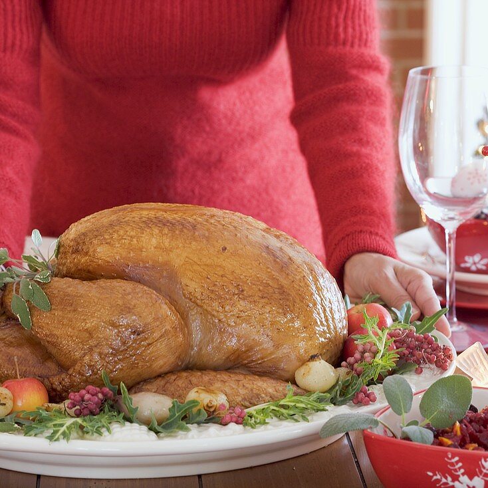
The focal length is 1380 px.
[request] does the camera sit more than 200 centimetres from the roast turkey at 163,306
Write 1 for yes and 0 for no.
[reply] 0
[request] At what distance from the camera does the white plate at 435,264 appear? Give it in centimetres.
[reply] 143.7
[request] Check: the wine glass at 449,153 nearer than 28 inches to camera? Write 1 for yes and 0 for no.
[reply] 0
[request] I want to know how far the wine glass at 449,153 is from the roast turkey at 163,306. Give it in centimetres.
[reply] 33.2
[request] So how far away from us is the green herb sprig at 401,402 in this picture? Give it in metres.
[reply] 0.960
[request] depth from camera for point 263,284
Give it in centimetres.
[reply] 108.8
